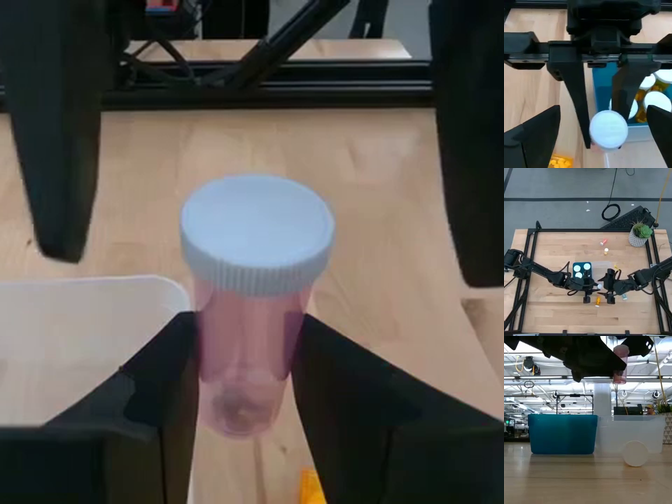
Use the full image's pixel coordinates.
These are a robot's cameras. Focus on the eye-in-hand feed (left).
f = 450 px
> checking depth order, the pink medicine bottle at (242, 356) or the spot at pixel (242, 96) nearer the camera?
pink medicine bottle at (242, 356)
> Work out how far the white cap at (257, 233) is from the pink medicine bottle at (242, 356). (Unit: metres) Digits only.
0.028
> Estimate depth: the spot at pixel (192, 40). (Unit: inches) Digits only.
22.6
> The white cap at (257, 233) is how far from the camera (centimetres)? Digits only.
7.4
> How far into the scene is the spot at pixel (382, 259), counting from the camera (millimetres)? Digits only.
327
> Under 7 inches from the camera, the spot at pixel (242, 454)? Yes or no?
no
